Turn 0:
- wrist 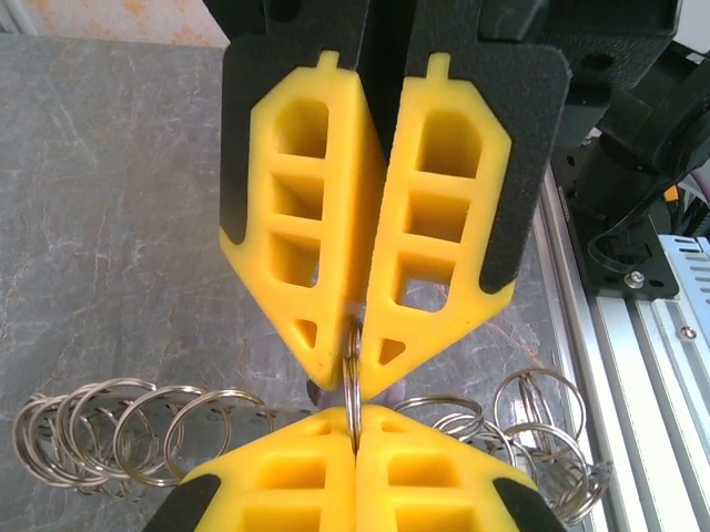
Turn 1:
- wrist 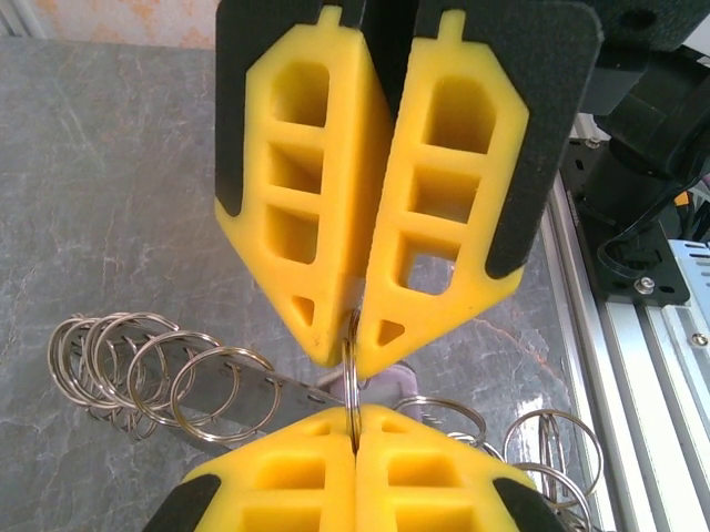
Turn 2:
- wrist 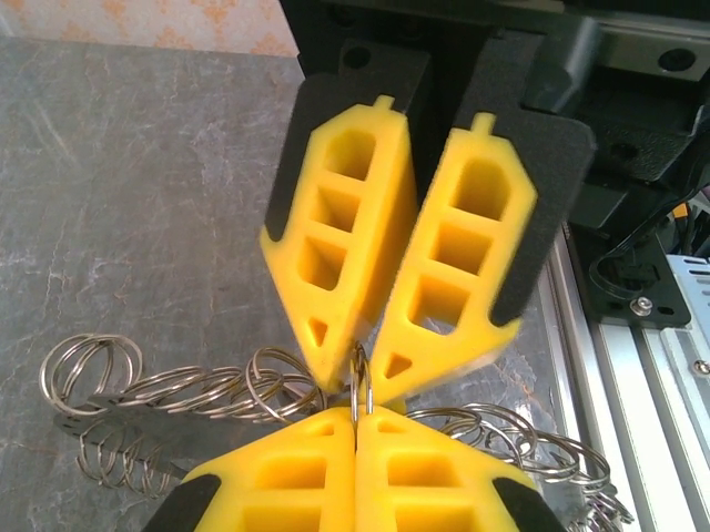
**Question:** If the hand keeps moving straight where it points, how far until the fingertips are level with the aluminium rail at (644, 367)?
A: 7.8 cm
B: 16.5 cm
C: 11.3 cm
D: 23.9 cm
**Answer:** B

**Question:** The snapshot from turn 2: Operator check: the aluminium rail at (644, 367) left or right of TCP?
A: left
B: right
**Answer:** B

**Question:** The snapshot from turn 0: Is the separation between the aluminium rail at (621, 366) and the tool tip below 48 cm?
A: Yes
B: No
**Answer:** A

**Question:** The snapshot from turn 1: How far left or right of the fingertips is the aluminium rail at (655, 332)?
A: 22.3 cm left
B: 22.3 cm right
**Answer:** B

